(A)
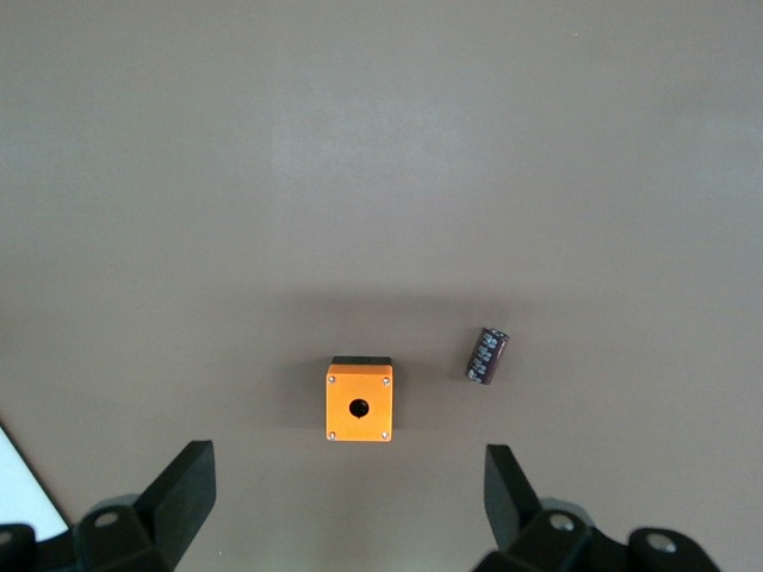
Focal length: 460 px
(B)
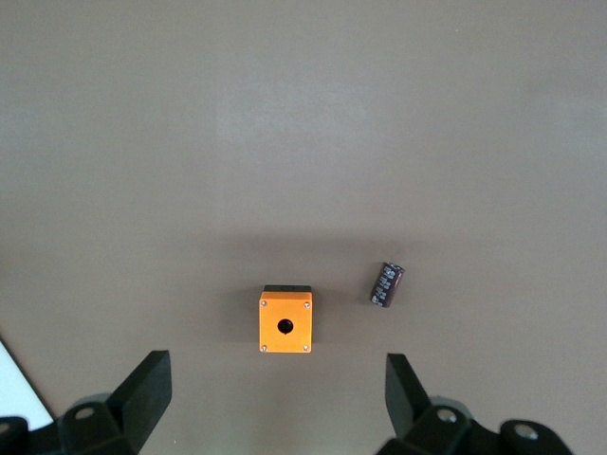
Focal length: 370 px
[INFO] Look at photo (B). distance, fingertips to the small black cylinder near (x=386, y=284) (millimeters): 387
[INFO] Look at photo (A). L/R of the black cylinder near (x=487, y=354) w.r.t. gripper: right
